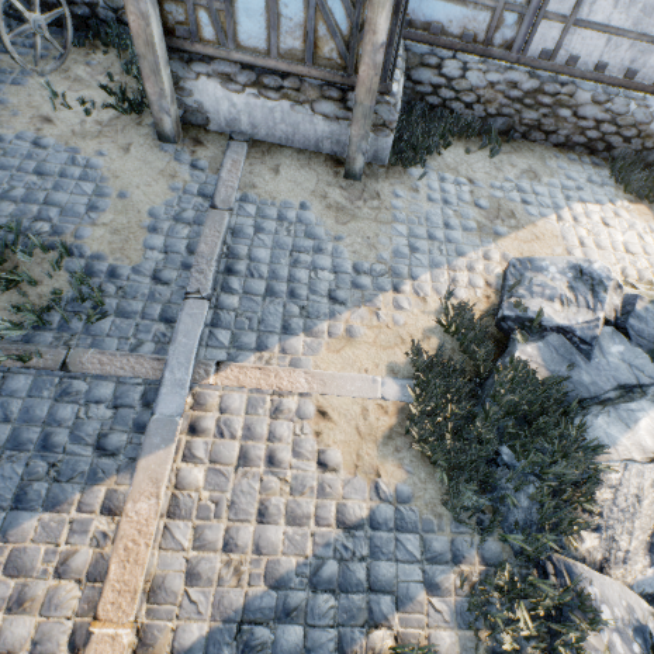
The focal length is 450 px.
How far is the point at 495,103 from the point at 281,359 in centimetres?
556

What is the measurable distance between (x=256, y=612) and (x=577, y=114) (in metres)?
8.13

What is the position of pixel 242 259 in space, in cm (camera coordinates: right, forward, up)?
(-99, 557, 79)

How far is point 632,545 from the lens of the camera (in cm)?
381

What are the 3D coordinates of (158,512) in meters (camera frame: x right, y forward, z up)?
(-1.42, 3.79, -1.58)

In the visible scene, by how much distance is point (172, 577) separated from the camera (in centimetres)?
357

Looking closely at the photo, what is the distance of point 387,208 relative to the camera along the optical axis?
6349mm

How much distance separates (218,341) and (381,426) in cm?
195

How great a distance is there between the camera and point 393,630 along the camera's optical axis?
11.3 ft

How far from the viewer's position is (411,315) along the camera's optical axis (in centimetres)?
532

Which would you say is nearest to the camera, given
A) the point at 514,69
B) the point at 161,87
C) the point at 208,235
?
the point at 208,235

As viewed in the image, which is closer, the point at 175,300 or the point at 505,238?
the point at 175,300

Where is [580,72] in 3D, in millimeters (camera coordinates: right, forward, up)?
(3824, 6865, 3792)

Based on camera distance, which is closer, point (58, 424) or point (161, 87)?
point (58, 424)

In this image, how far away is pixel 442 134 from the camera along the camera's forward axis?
7.33 m

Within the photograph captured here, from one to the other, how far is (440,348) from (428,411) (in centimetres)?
77

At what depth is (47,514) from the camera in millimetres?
3779

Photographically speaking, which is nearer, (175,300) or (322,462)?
(322,462)

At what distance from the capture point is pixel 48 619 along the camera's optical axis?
3.35 m

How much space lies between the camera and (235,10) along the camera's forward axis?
5.69m

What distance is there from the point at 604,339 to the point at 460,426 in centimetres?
203

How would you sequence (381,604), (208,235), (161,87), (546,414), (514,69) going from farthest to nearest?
(514,69) → (161,87) → (208,235) → (546,414) → (381,604)

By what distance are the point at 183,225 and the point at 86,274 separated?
50.1 inches
